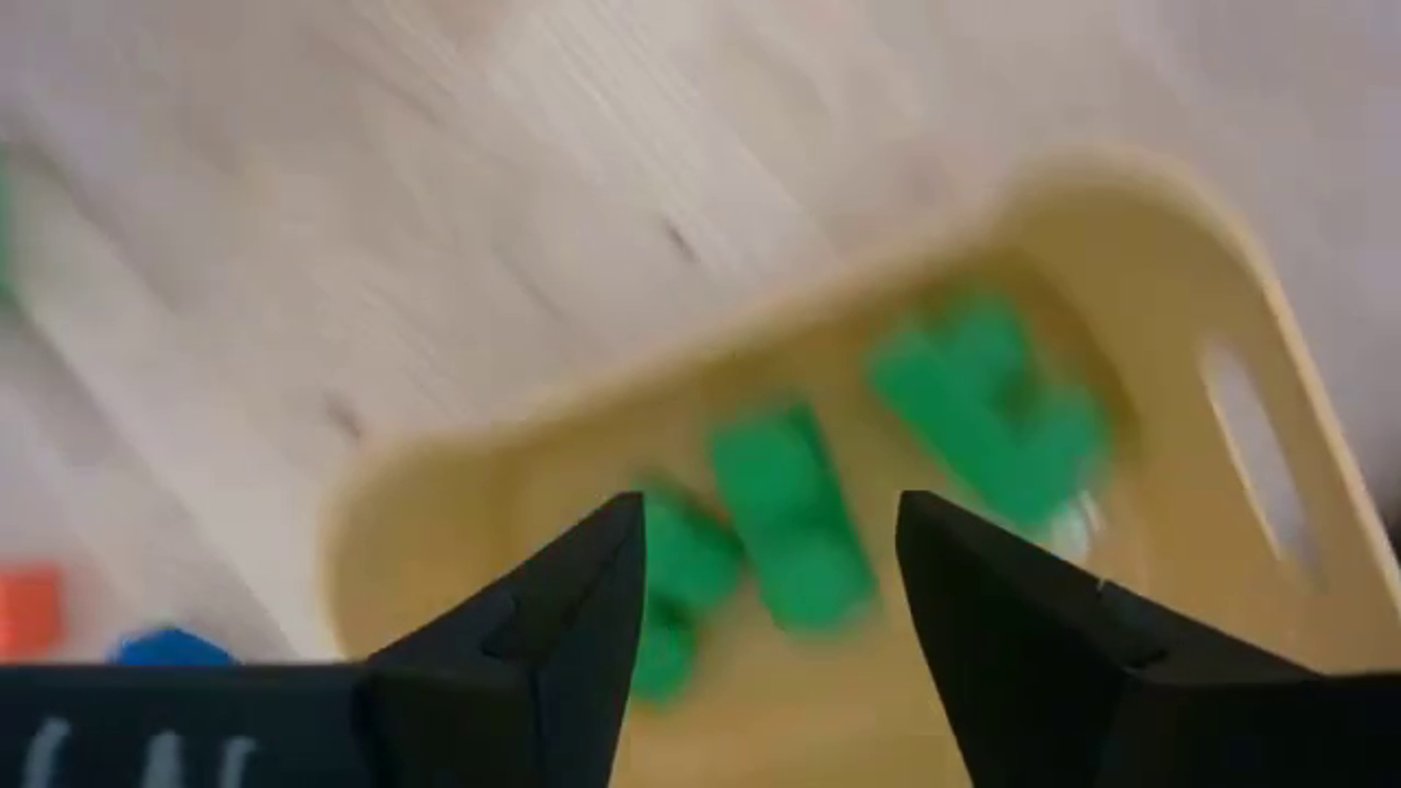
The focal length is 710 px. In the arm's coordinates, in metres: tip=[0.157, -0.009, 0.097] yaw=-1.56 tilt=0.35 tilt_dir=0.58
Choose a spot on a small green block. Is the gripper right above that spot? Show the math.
Small green block: at (780, 491)
Going straight down, the gripper lands at: (803, 452)
Error right in the image ≈ -0.006 m
Error up in the image ≈ -0.010 m
Image right, in the arm's axes = (cos(yaw), sin(yaw)) = (cos(-1.56), sin(-1.56)) = (0.011, -1.000)
Image up, in the arm's axes = (-sin(yaw), cos(yaw)) = (1.000, 0.011)
Move = error right × image right + error up × image up = -0.006 × (0.011, -1.000) + (-0.010) × (1.000, 0.011) = (-0.010, 0.006) m
Target = tip + move = (0.157, -0.009) + (-0.010, 0.006) = (0.147, -0.003) m
Length of the move = √((-0.010)² + 0.006²) = 0.012 m
Lined up (within 0.02 m)? 0.012 < 0.02, so yes
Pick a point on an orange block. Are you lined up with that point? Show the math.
Orange block: at (31, 581)
Going straight down, the gripper lands at: (803, 452)
Error right in the image ≈ -0.286 m
Error up in the image ≈ -0.059 m
Image right, in the arm's axes = (cos(yaw), sin(yaw)) = (cos(-1.56), sin(-1.56)) = (0.011, -1.000)
Image up, in the arm's axes = (-sin(yaw), cos(yaw)) = (1.000, 0.011)
Move = error right × image right + error up × image up = -0.286 × (0.011, -1.000) + (-0.059) × (1.000, 0.011) = (-0.062, 0.285) m
Target = tip + move = (0.157, -0.009) + (-0.062, 0.285) = (0.095, 0.276) m
Length of the move = √((-0.062)² + 0.285²) = 0.292 m
Lined up (within 0.02 m)? 0.292 ≥ 0.02, so no
